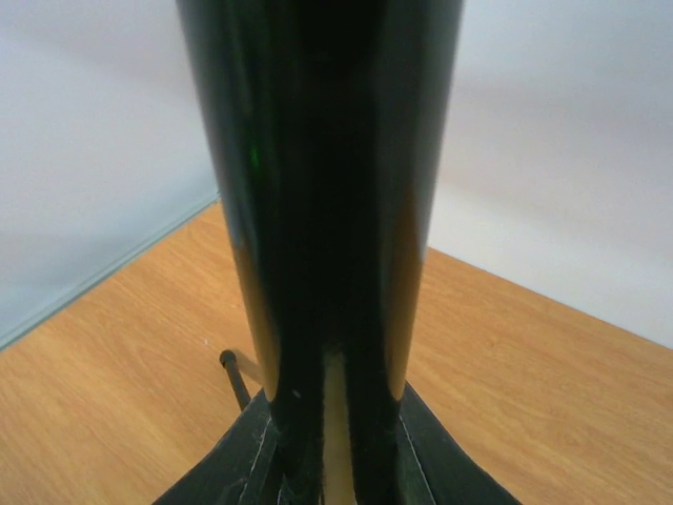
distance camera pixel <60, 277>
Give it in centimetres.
61.0cm, roughly.
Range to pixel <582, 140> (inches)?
Somewhere near 16.3in.
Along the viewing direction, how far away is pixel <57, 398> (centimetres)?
The camera is 46.4cm from pixel <57, 398>.
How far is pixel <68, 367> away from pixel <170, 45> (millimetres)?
roughly 467mm
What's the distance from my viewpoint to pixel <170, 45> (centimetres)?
Somewhere near 61.1cm.
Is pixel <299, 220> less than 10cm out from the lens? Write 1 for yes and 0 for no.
1
